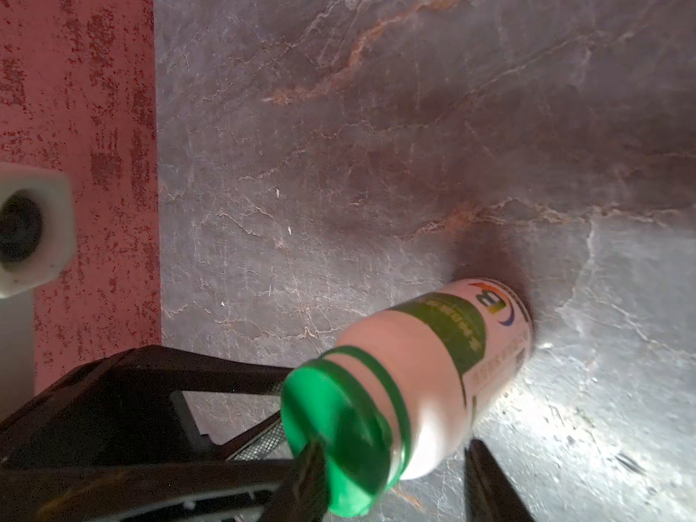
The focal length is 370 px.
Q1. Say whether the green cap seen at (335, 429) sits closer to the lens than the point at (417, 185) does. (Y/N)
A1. Y

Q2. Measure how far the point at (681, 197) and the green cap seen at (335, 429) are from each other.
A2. 5.4 inches

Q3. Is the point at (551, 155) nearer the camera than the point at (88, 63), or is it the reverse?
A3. the point at (551, 155)

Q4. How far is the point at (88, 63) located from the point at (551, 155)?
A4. 19.5 inches

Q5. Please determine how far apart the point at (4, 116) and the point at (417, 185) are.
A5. 17.4 inches

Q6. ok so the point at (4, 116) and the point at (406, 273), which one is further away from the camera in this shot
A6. the point at (4, 116)

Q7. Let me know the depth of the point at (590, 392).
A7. 5.8 inches

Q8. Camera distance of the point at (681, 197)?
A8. 4.6 inches

